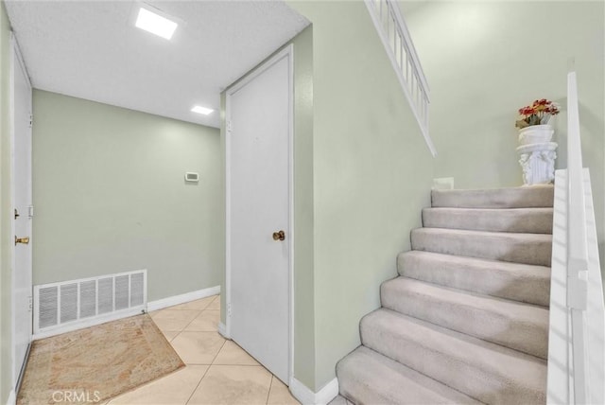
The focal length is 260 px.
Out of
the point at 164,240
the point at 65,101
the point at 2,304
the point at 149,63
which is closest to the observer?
the point at 2,304

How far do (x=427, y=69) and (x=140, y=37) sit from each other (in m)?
3.74

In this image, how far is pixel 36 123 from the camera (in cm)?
213

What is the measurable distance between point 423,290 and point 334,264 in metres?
0.71

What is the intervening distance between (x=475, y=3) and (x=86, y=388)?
215 inches

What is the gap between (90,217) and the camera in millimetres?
2389

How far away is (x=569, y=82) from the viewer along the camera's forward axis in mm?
1637

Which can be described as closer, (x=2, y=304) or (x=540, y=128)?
(x=2, y=304)

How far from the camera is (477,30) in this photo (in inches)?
132

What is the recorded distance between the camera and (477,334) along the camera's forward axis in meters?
1.49

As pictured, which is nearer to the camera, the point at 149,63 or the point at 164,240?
the point at 149,63

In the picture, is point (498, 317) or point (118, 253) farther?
point (118, 253)

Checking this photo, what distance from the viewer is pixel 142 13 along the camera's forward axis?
4.54 ft

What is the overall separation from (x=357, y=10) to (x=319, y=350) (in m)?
2.23

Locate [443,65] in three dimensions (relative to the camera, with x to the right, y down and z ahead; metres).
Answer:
(1.99, -1.92, 3.65)

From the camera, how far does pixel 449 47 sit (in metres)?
3.59

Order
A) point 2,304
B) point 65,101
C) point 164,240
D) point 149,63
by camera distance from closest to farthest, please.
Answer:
point 2,304
point 149,63
point 65,101
point 164,240

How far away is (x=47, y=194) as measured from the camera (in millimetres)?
2182

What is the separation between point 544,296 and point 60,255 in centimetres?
356

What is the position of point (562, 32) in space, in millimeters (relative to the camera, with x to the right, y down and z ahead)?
(2785, -1814, 2770)

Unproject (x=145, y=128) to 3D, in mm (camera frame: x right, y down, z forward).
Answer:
(-1633, -770, 2688)

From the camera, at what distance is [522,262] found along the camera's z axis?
5.76ft

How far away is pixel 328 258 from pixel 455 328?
2.91 ft
